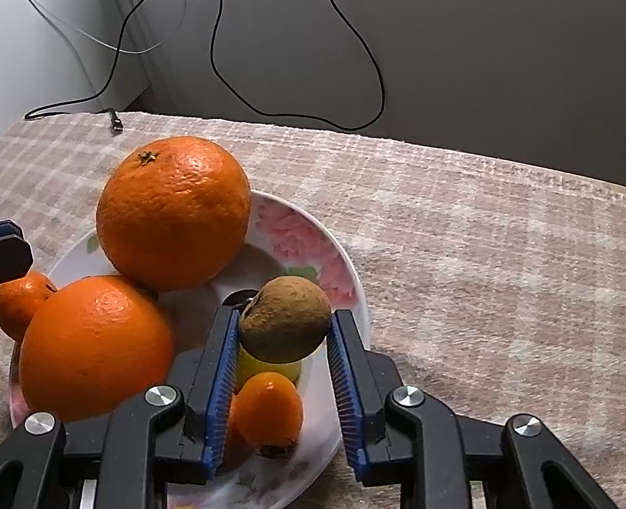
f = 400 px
Looking through the camera, the spot at (368, 94) is about 53.7 centimetres away.
Looking through the camera, the spot at (116, 149) is about 31.6 centimetres away.
Looking through the camera, the spot at (604, 317) is about 16.6 centimetres away.
Looking through the camera, the spot at (316, 303) is about 11.4 centimetres away.
Looking through the camera, the spot at (576, 171) is about 49.5 centimetres away.
Looking through the camera, the spot at (582, 378) is about 15.2 centimetres away.
The estimated depth of the spot at (28, 20) from the camera is 39.2 centimetres.
In the real scene, the spot at (368, 94) and the spot at (582, 378) are separated by 48.2 centimetres, point to point.
